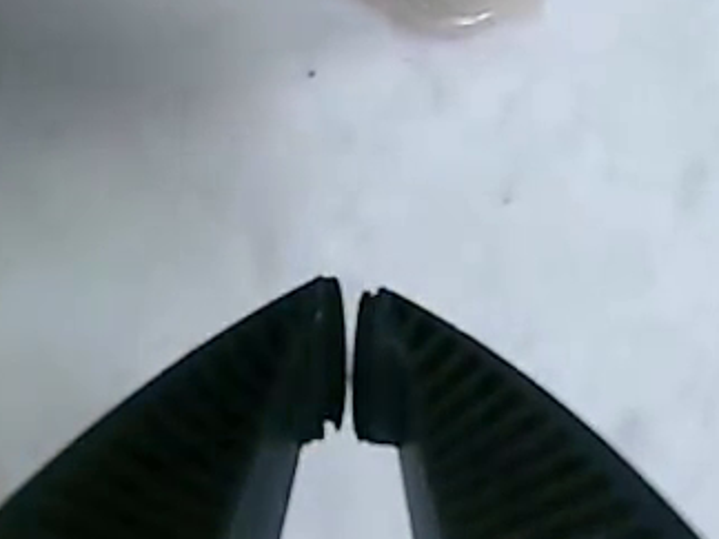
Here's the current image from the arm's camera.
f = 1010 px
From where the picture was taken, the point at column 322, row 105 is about 18.2 cm away.
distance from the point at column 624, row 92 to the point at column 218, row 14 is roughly 7.7 cm
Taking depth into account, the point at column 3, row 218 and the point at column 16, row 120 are 1.7 cm apart.
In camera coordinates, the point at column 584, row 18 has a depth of 18.6 cm.
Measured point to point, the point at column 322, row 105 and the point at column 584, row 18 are 5.2 cm apart.
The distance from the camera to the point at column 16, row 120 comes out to 17.8 cm.
